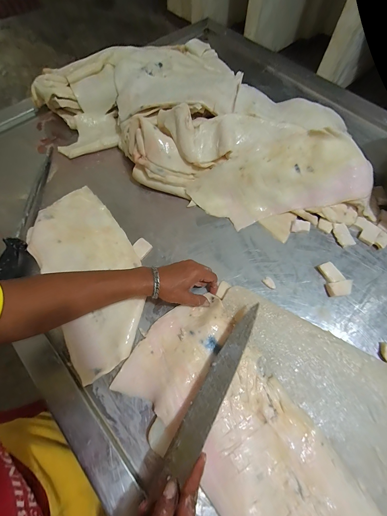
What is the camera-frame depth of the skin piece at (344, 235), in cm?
51.6
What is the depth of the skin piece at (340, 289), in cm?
46.3
